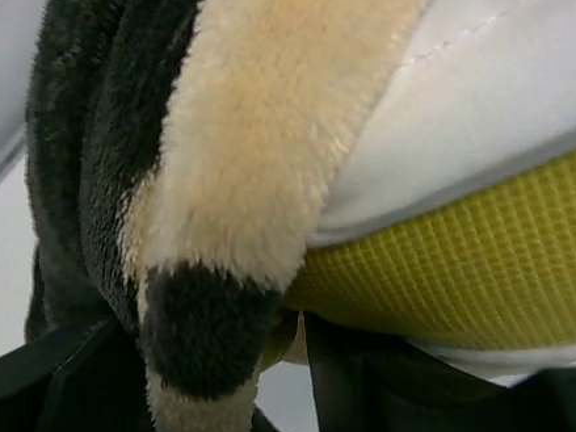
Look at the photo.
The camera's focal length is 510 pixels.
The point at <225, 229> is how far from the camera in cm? Approximately 7.4 centimetres
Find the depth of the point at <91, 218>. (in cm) Approximately 9.9 centimetres
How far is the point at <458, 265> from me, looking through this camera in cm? Approximately 8.1 centimetres
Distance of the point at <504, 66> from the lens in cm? Approximately 6.7 centimetres
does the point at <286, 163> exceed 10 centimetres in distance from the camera No
